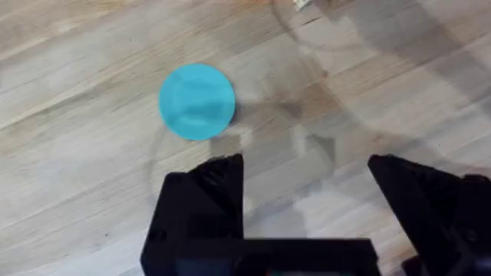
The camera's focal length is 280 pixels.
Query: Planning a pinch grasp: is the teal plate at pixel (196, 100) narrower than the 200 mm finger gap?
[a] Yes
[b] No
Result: [a]
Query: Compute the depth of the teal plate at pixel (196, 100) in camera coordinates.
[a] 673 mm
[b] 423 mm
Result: [b]
